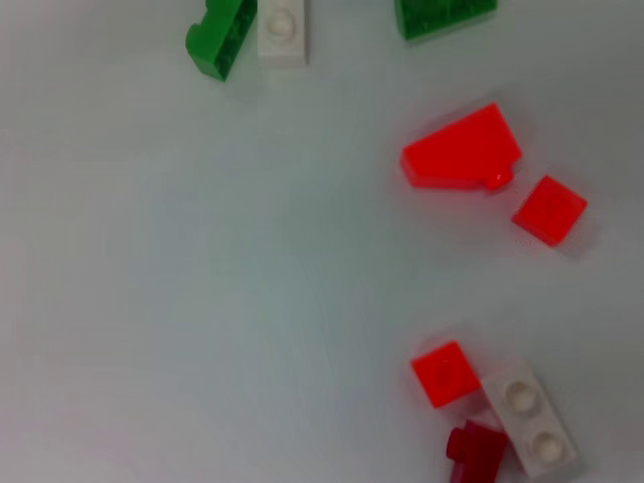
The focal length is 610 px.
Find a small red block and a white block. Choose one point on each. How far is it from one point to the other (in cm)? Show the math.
Small red block: at (445, 373), depth ≈ 18.7 cm
White block: at (528, 417), depth ≈ 18.3 cm
Gap across the image ≈ 2.7 cm
Depth gap = 18.7 - 18.3 = 0.4 cm
Total distance = √(gap across the image² + depth gap²) = √(2.7² + 0.4²) = 2.7 cm
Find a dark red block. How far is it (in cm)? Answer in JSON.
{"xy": [475, 454], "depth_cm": 17.8}
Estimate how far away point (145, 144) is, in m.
0.210
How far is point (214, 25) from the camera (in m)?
0.199
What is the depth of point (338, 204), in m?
0.203
